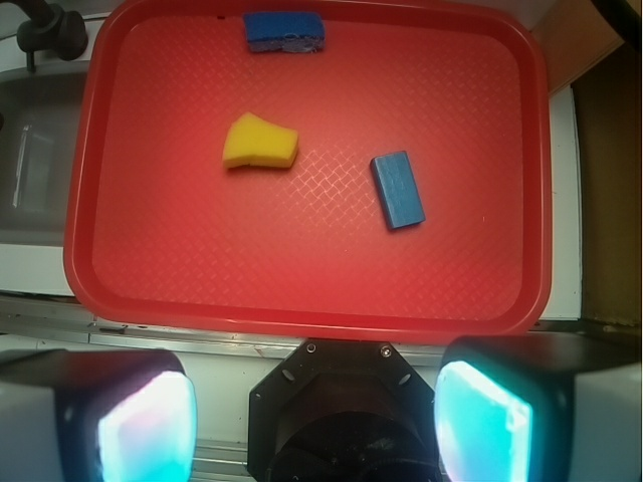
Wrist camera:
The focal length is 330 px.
Query: How much is the width of the block? No need to be exact.
Result: 3 centimeters
Query: What's the biggest dimension of the block? No need to be exact.
Result: 6 centimeters
